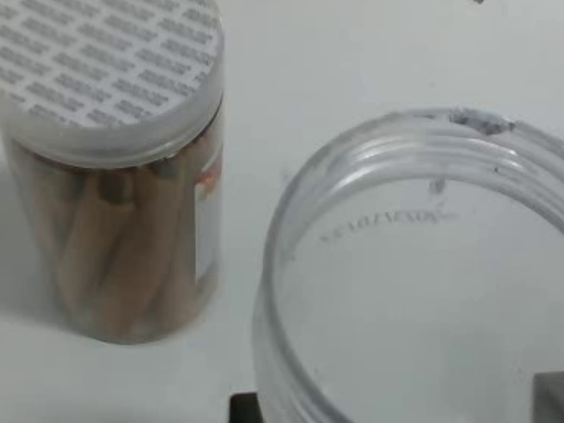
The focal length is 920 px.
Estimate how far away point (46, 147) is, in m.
0.235
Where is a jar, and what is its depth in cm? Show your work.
Position in the image: (98, 48)
Opposite edges: (6, 149), (220, 149)
Apparent span = 220 - 6 = 214 px
Physical span ≈ 5.9 cm
Depth = focal length × physical span / apparent span = 920 × 5.9 / 214 = 25.4 cm
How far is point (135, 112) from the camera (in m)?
0.228
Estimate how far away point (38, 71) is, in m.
0.232
